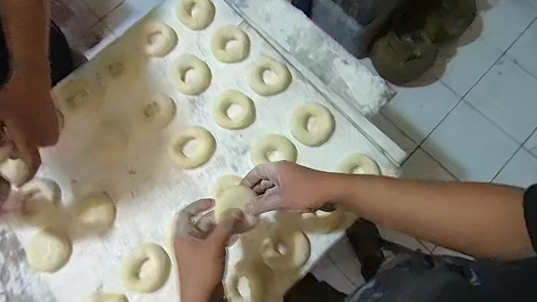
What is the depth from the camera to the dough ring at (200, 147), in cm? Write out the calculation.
Opposite edges: (172, 158), (213, 136)
Actual span across the line of sight ≈ 8.6 cm
Span in the image = √((213 - 172)² + (158 - 136)²) = 47 px
Focal length ≈ 340 px
Depth = focal length · actual span / span in the image = 340 · 8.6 / 47 = 62.2 cm
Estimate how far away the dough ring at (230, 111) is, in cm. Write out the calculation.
Opposite edges: (212, 110), (255, 110)
Actual span across the line of sight ≈ 7.9 cm
Span in the image = 255 - 212 = 43 px
Depth = focal length · actual span / span in the image = 340 · 7.9 / 43 = 62.5 cm
